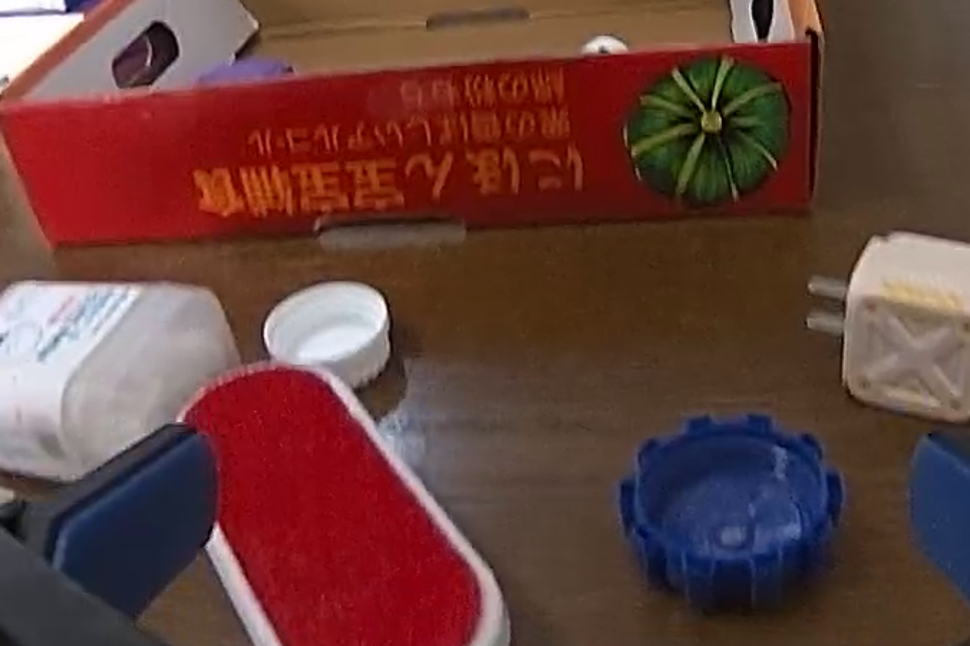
Width-wise, the blue cap comes in at 54mm.
From the camera's viewpoint, the farther of the white plug adapter and the red lint brush is the white plug adapter.
The distance from the camera to the blue cap is 264mm.
Comparing the white lid with the red cardboard box, the object at greater depth is the red cardboard box.
